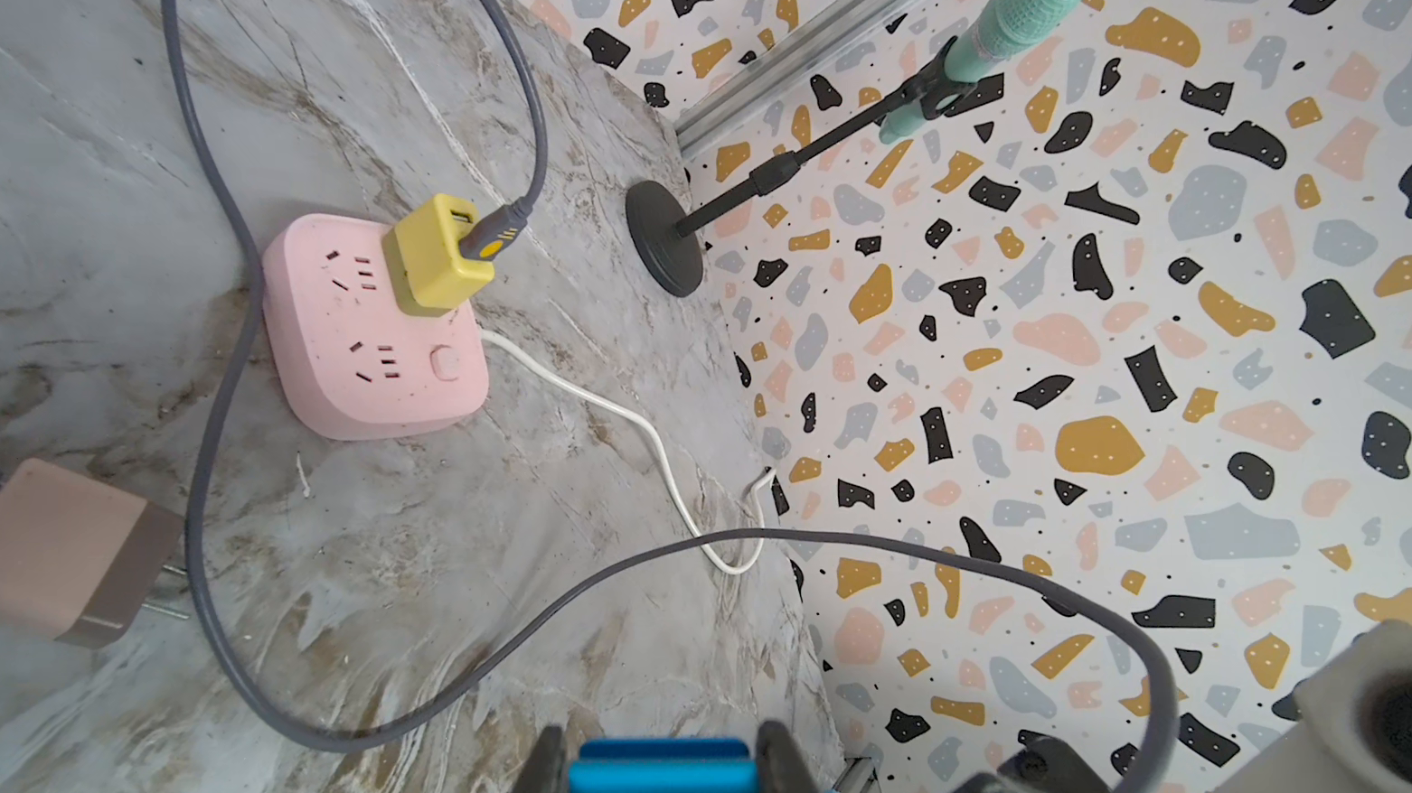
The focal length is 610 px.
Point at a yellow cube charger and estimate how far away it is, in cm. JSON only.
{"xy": [439, 275], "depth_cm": 27.8}
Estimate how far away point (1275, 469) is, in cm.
49.2
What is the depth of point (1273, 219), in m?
0.497
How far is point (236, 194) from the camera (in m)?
0.280
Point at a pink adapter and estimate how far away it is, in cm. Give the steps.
Location: (379, 370)
Edges: (347, 218), (397, 436)
Apparent size = sqrt((397 - 347)^2 + (436 - 218)^2) = 224 px
Real size ≈ 10.1 cm
Depth = focal length * real size / apparent size = 610 * 10.1 / 224 = 27.5 cm
